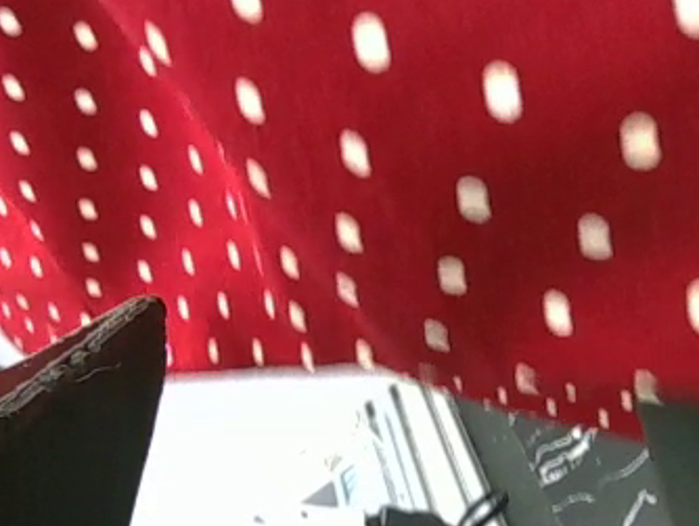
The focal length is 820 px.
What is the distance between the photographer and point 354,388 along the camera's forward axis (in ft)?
2.65

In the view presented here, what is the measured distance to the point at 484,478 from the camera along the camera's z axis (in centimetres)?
65.9

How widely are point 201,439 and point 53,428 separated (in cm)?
72.1

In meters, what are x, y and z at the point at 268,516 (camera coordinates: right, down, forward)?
(-0.042, 0.135, 0.451)

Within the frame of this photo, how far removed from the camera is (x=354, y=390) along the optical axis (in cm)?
80.9

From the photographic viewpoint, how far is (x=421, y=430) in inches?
29.05

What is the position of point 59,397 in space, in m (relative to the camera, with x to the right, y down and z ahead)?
(-0.037, 0.017, 0.108)

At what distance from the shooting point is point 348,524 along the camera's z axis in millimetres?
463

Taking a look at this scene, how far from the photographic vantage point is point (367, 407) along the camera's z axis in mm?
810

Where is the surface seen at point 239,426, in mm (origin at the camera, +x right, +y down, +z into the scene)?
(-104, 155, 806)

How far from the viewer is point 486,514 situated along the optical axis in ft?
2.06

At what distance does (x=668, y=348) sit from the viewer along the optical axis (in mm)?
91

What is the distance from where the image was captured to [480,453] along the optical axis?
681 mm
